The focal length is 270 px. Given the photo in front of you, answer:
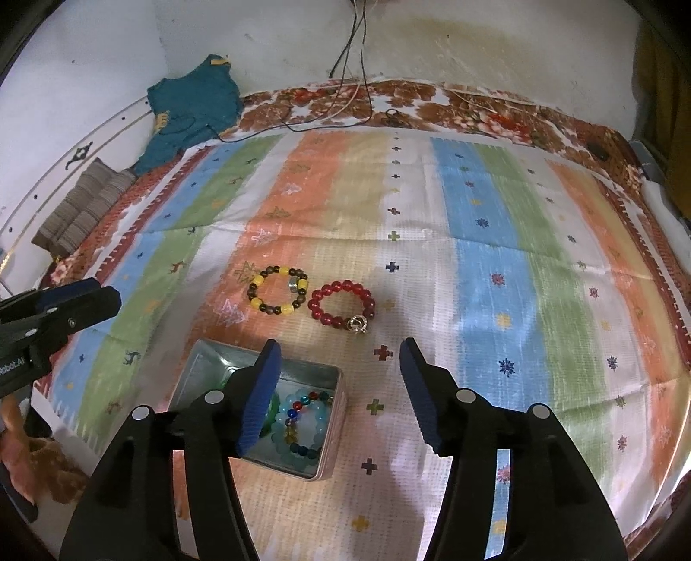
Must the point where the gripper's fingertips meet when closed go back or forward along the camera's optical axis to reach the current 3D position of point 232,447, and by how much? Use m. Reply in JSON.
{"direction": "back", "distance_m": 0.071}

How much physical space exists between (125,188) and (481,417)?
0.947m

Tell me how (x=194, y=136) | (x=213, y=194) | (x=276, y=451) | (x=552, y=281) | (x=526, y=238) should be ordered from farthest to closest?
(x=194, y=136) → (x=213, y=194) → (x=526, y=238) → (x=552, y=281) → (x=276, y=451)

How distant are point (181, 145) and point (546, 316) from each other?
3.346ft

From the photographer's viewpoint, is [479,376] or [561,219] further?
[561,219]

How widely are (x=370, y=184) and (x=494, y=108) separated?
1.991 feet

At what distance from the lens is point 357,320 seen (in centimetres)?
28.2

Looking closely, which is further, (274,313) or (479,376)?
(274,313)

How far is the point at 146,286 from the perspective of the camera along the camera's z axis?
1.118 ft

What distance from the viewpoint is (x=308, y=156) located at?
1.719 feet

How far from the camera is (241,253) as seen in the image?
36.3cm

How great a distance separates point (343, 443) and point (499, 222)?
1.235ft

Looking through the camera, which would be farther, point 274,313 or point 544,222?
point 544,222

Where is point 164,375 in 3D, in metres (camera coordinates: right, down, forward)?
(-0.212, 0.110, 0.246)

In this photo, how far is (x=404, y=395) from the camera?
0.224 m

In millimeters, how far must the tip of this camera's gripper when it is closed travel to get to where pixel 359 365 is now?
134

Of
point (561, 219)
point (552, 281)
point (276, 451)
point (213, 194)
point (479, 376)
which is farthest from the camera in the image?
point (213, 194)

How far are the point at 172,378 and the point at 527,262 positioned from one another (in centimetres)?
47.9

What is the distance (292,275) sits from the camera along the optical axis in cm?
33.4

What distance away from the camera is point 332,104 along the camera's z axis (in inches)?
27.91

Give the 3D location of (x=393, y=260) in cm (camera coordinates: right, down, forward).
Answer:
(6.1, -2.7, 32.9)

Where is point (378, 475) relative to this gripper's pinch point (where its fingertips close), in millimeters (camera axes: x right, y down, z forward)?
(28, 128, 51)

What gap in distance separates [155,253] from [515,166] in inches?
30.26

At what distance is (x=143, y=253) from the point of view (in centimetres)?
39.3

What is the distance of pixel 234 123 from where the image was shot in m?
0.738

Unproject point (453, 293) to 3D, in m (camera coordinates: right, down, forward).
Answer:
(0.128, 0.013, 0.294)

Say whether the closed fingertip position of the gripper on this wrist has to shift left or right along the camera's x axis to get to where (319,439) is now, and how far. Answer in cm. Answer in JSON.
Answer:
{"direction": "left", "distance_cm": 2.4}
